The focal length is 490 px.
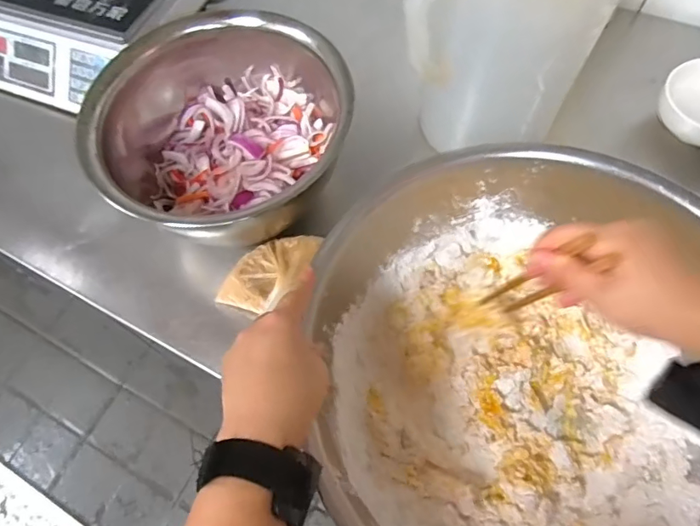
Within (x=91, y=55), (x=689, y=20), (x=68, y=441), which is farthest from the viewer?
(x=68, y=441)

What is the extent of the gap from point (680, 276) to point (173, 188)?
528mm

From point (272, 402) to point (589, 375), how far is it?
14.23 inches

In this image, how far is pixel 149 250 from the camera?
0.63 metres

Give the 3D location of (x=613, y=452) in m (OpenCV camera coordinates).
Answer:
(0.246, 0.176, 0.483)

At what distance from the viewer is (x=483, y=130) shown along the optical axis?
59.7 cm

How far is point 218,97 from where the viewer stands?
62.6 cm

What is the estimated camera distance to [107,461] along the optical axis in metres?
1.26

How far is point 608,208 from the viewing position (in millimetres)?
498

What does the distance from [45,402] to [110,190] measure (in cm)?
113.7

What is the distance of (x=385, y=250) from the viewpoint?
51.6 cm

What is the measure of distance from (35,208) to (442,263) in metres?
0.60

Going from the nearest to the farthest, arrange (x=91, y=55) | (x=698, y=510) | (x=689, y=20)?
(x=698, y=510)
(x=91, y=55)
(x=689, y=20)

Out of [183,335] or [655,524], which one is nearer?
[655,524]

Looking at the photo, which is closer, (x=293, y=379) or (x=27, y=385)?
(x=293, y=379)

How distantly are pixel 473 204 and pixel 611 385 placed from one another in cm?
22.2

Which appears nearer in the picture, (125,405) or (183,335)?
(183,335)

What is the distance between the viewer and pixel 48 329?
4.547 feet

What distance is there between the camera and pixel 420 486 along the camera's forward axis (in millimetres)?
450

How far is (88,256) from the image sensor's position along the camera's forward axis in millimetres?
604

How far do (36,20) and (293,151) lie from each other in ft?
1.44

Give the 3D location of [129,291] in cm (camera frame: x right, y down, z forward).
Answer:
(-27.3, 3.5, 59.2)

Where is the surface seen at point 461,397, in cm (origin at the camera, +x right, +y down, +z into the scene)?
(10.9, 13.2, 49.9)
